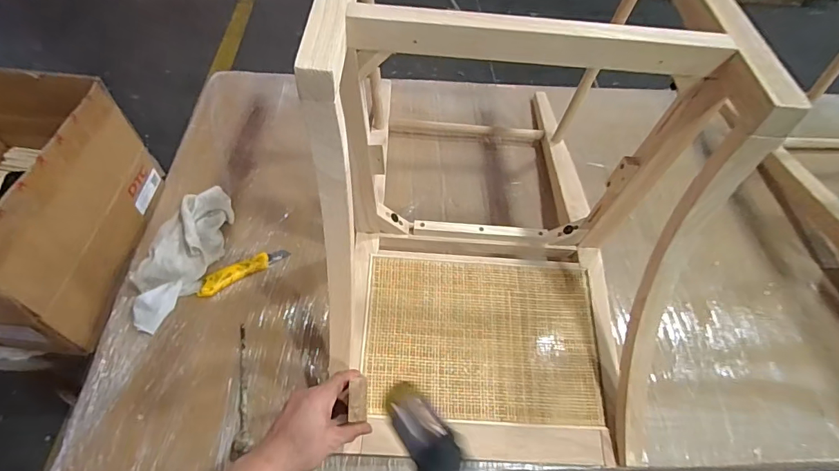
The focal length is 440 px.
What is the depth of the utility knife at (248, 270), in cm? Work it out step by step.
Edge pixels: (196, 295), (285, 250)
Physical size across the view ≈ 18.7 cm
Apparent size = √((285 − 196)² + (295 − 250)²) = 100 px
Distance from the camera = focal length × physical size / apparent size = 440 × 18.7 / 100 = 82.3 cm
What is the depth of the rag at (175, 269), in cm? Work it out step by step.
Edge pixels: (226, 194), (133, 325)
Physical size across the view ≈ 29.6 cm
Apparent size = √((226 − 133)² + (325 − 194)²) = 161 px
Distance from the camera = focal length × physical size / apparent size = 440 × 29.6 / 161 = 80.9 cm
